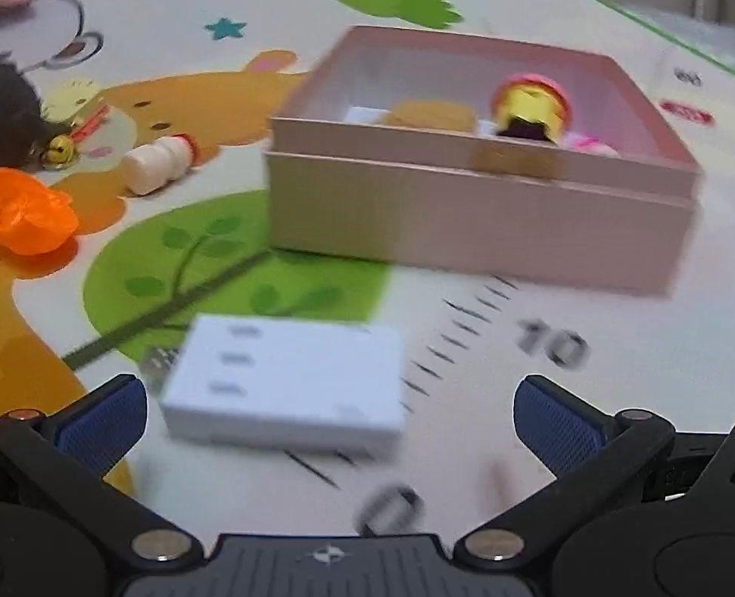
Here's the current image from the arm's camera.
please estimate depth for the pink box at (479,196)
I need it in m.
Approx. 0.233 m.

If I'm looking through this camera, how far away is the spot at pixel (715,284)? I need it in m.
Approx. 0.256 m.

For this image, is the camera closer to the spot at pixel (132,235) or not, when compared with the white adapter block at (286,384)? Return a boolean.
False

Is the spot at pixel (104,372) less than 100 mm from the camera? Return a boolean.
False

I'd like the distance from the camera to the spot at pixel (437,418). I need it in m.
Approx. 0.191 m.

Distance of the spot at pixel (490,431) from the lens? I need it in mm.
Approx. 186 mm.

